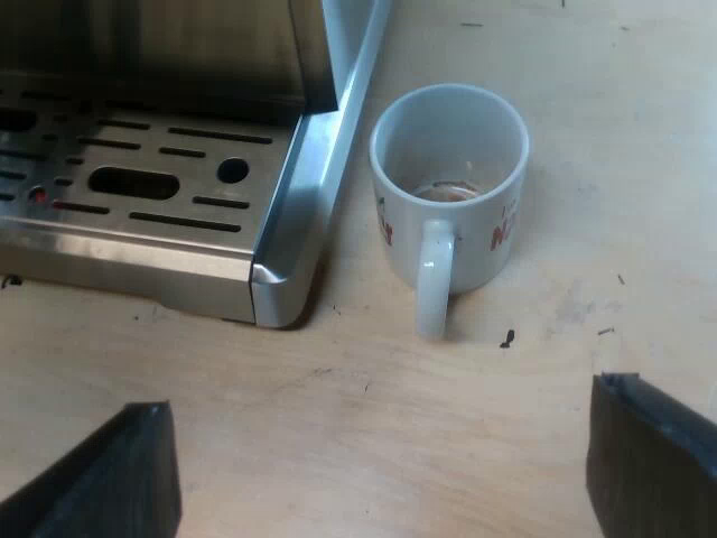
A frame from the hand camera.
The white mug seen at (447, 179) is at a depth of 16.9 inches.
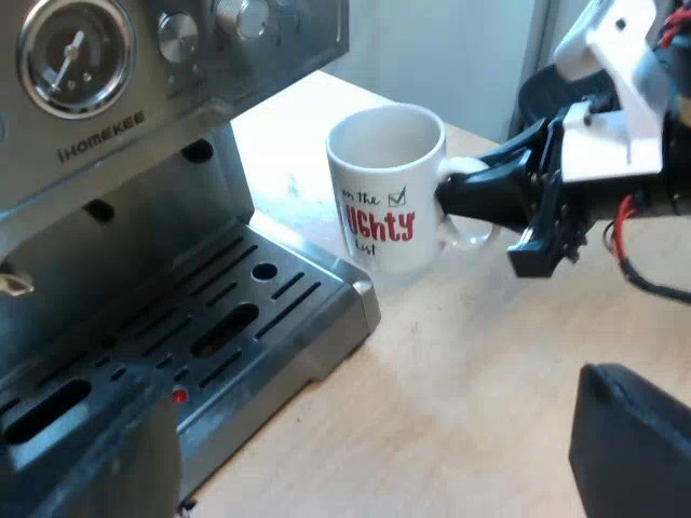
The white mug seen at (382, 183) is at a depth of 16.1 inches.
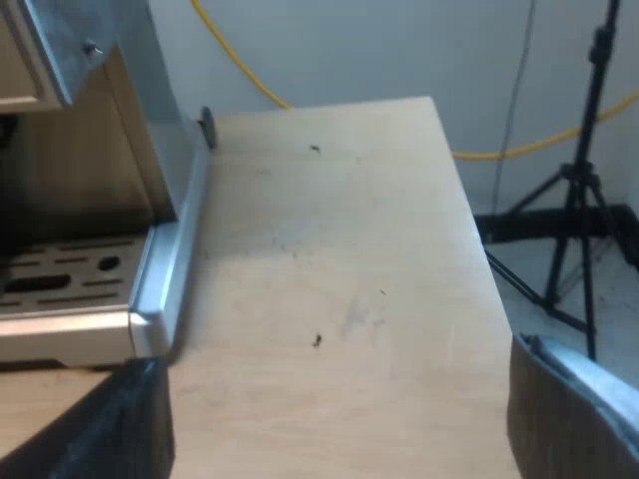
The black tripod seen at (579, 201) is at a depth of 49.3 inches.
